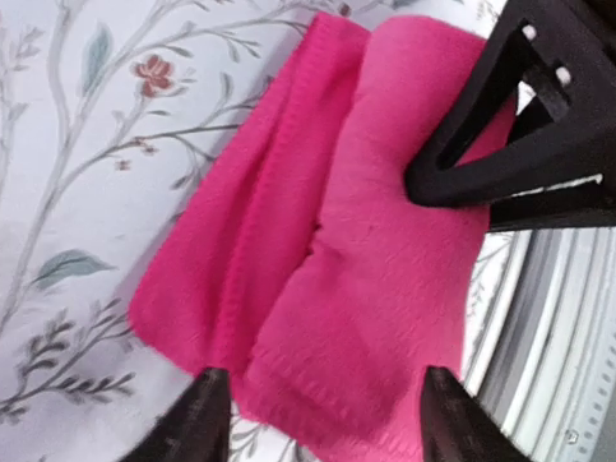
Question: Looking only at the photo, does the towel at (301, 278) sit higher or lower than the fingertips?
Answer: higher

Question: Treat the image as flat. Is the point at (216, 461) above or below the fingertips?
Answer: below

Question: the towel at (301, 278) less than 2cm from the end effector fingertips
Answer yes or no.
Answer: no

